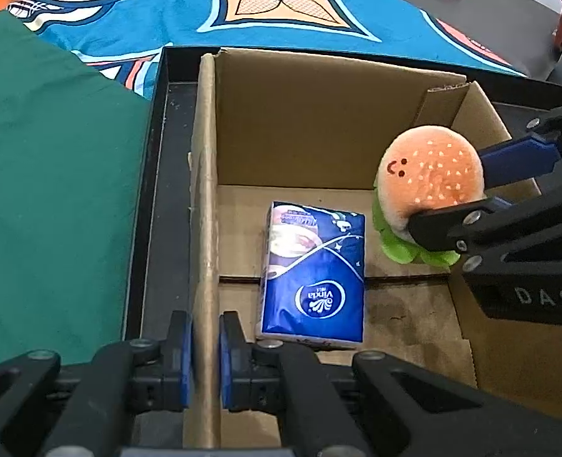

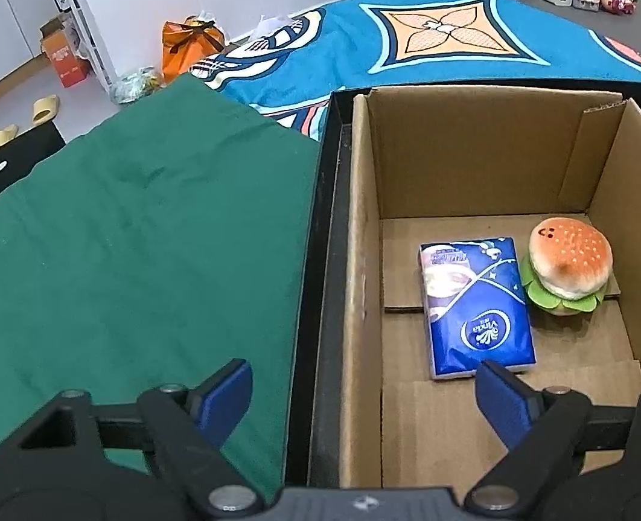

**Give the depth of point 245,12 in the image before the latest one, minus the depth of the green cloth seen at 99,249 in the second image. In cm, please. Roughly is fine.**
11 centimetres

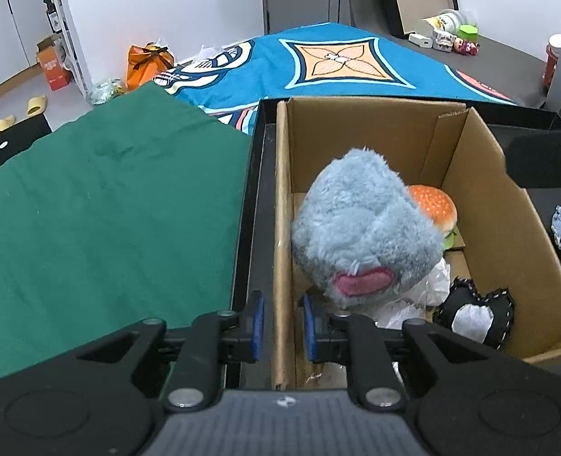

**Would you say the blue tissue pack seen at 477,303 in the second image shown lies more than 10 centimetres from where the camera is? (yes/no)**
yes

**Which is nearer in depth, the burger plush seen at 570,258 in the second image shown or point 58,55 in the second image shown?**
the burger plush seen at 570,258 in the second image shown

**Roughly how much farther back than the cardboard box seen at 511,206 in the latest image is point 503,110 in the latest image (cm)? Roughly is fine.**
around 16 centimetres

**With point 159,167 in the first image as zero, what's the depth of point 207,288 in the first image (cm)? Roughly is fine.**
around -15 centimetres

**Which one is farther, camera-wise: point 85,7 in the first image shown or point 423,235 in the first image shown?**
point 85,7 in the first image shown

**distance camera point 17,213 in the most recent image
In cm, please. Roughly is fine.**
around 32 centimetres

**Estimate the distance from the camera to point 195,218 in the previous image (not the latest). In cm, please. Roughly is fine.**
around 34 centimetres

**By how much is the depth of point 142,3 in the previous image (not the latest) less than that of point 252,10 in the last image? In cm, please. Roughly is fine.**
28 centimetres

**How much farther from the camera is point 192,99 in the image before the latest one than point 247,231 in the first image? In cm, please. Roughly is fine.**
19 centimetres

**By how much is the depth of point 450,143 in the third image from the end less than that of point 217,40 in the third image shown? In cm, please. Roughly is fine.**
122 centimetres

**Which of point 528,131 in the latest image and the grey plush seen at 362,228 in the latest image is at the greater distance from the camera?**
point 528,131 in the latest image

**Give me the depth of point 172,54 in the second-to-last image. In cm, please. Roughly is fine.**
around 117 centimetres

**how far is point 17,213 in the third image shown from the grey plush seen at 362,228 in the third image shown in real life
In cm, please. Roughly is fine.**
around 40 centimetres

